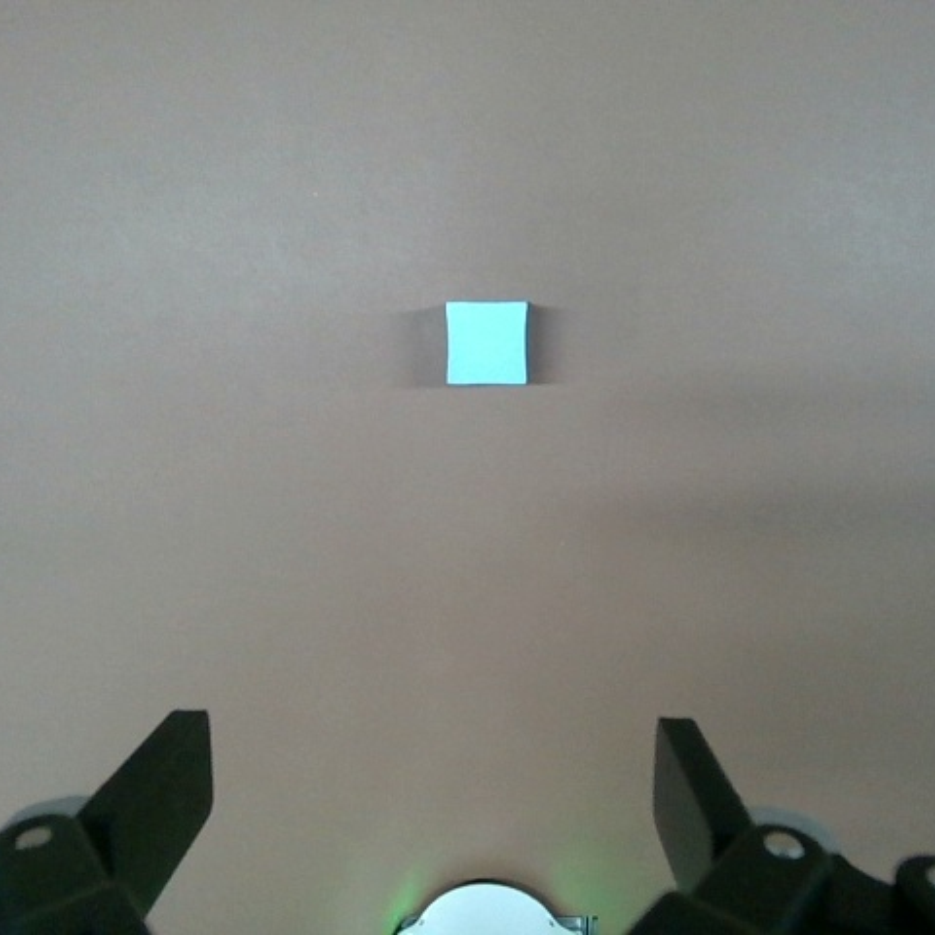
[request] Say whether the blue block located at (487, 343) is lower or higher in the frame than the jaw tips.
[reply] higher
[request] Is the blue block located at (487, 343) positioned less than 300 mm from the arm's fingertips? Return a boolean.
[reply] false
